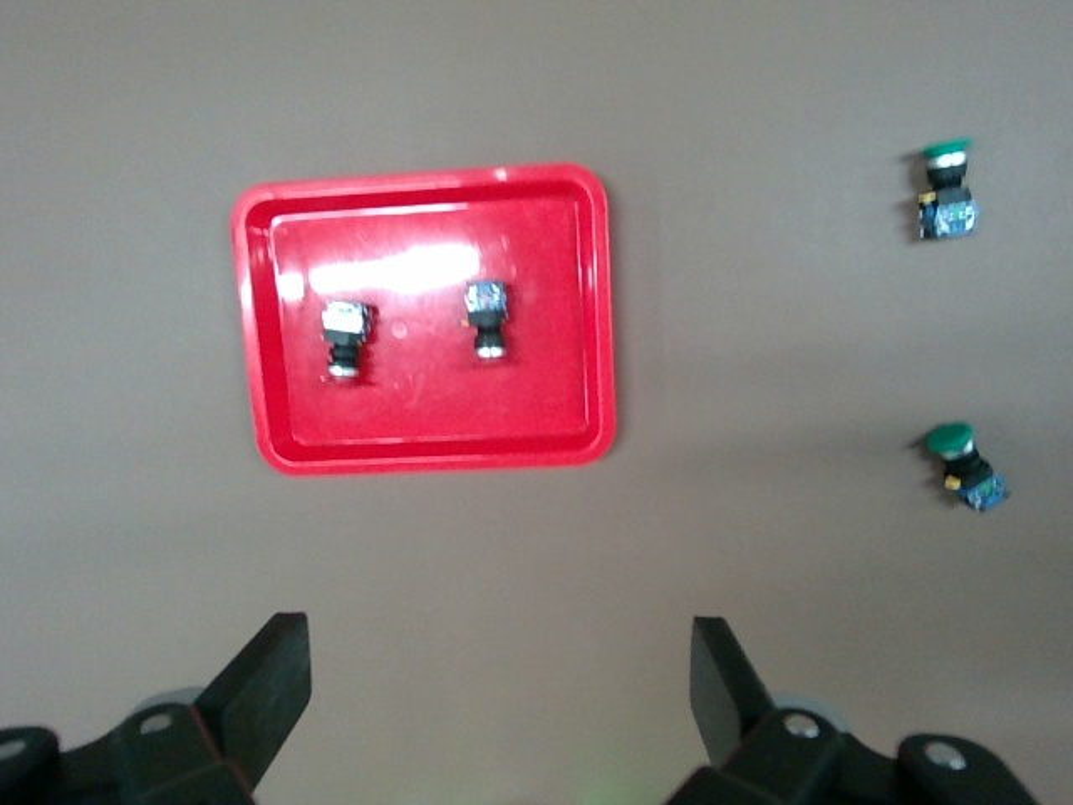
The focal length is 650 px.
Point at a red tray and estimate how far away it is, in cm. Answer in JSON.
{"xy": [396, 244], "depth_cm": 59.4}
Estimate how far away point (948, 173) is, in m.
0.54
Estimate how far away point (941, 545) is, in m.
0.62
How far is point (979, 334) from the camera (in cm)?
58.8
